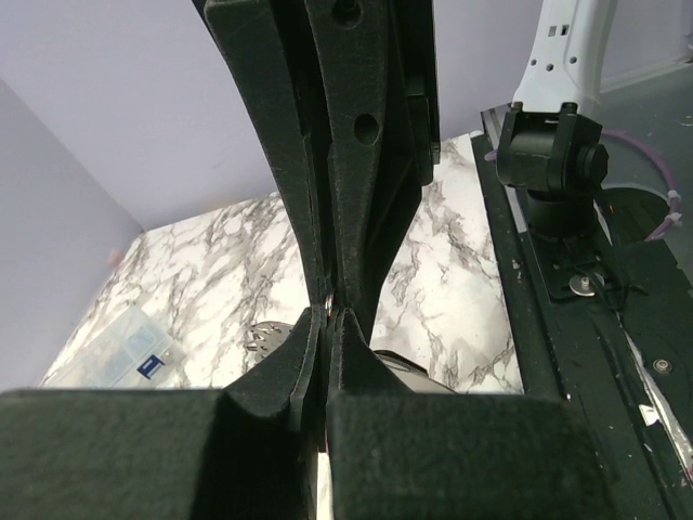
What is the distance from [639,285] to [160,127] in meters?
0.768

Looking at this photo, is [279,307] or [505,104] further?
[505,104]

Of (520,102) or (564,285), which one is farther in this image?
(564,285)

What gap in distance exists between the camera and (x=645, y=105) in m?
0.561

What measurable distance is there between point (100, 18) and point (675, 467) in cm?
87.7

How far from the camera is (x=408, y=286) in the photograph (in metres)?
0.506

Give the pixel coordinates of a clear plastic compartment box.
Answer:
(119, 349)

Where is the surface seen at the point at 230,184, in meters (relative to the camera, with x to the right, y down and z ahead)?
(-0.238, -0.160, 0.840)

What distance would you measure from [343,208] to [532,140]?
302 millimetres

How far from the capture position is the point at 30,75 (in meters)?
0.713

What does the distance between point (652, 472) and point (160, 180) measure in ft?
2.852

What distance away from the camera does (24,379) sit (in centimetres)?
65.9

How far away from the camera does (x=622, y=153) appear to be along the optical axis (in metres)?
0.520

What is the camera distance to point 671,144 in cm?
49.5

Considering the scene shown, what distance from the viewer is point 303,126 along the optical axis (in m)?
0.137

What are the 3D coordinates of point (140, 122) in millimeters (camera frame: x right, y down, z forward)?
(-380, -258, 763)

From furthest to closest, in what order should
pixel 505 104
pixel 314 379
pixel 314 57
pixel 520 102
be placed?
pixel 505 104, pixel 520 102, pixel 314 57, pixel 314 379

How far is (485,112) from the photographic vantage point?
0.696 meters
